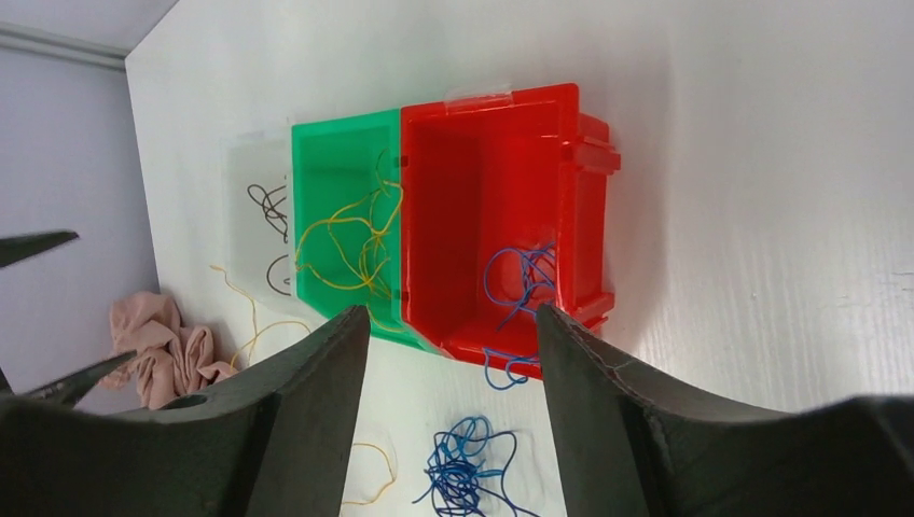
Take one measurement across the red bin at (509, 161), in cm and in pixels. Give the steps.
Physical size ≈ 12.8 cm
Opposite edges: (403, 224), (604, 223)
Size in pixels = √((604 - 403)² + (224 - 223)²) = 201 px
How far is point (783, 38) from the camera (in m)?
0.237
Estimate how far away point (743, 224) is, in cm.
25.6
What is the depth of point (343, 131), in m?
0.336
